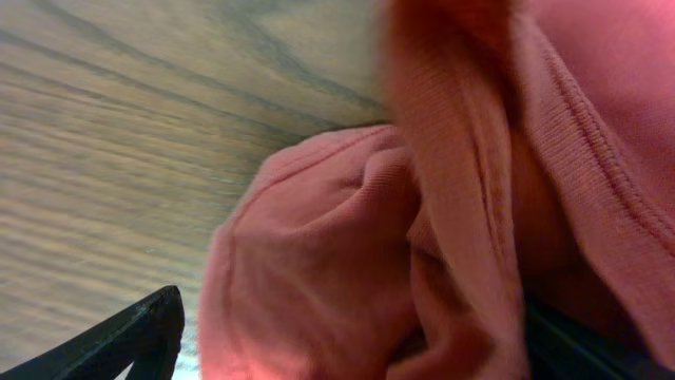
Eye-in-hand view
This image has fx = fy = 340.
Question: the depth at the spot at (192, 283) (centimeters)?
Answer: Around 14.9 cm.

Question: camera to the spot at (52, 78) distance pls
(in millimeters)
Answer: 162 mm or so.

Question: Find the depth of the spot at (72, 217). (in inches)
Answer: 6.0 in or so.

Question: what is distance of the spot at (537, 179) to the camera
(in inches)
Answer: I'd estimate 3.8 in.

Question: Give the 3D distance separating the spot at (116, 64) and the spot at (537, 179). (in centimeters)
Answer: They're about 18.5 cm apart.

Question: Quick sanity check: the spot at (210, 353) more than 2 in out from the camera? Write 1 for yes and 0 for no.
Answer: 1

